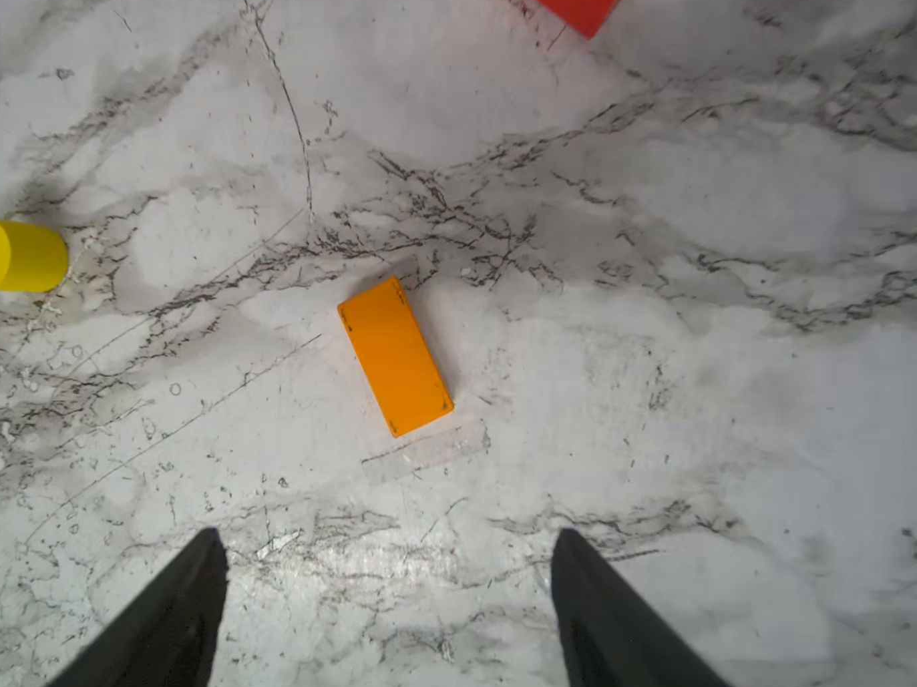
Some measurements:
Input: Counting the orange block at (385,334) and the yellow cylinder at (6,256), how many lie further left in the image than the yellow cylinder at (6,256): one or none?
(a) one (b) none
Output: (b) none
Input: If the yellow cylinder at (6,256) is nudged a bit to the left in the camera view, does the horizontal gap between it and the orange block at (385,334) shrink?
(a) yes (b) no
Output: (b) no
